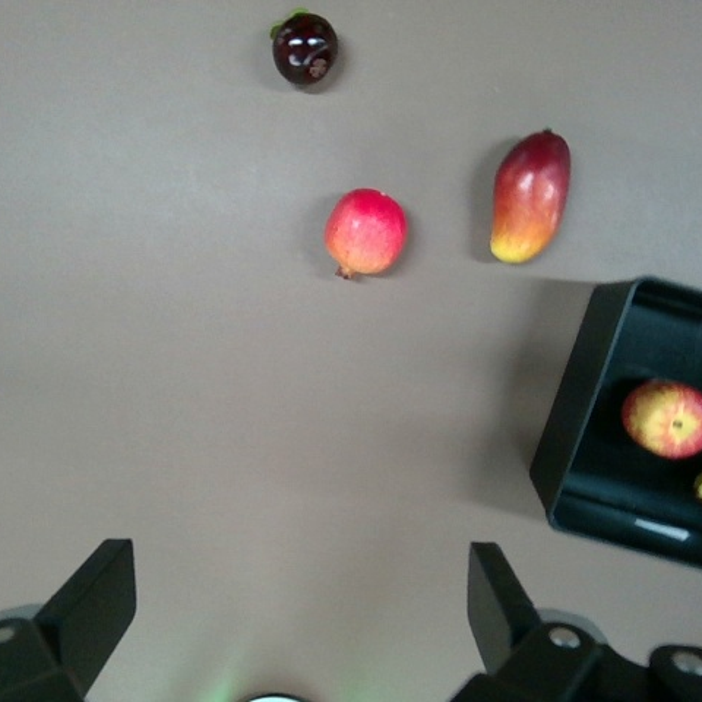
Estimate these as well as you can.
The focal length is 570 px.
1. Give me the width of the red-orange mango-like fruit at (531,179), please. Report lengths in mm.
64 millimeters
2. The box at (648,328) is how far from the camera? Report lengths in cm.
58.1 centimeters
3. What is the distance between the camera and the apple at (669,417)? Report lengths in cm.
52.8 centimeters
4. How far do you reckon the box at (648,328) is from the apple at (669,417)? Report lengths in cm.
10.2 centimeters
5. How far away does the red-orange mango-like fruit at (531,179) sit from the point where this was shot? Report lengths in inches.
20.1 inches
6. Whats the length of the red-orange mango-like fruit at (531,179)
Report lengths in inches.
4.5 inches
